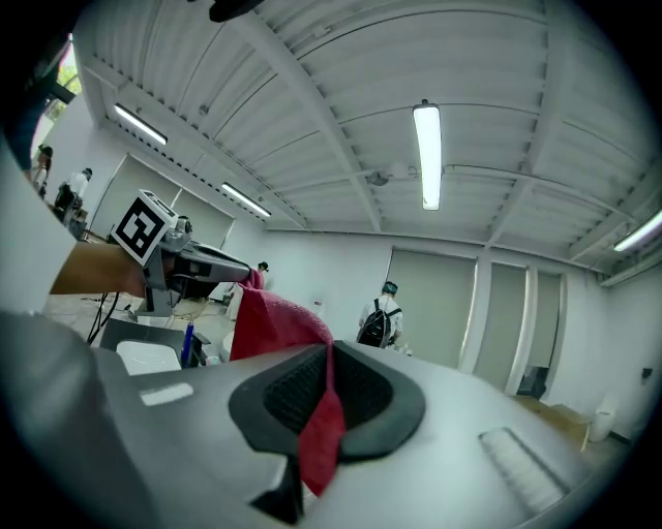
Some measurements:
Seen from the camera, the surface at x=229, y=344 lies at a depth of 187 cm.
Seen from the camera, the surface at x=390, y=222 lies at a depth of 282 cm.
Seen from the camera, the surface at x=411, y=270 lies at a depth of 275 cm.
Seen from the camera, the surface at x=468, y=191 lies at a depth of 148 cm.
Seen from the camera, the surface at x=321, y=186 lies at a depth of 244 cm.
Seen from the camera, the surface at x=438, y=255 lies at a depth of 258 cm.
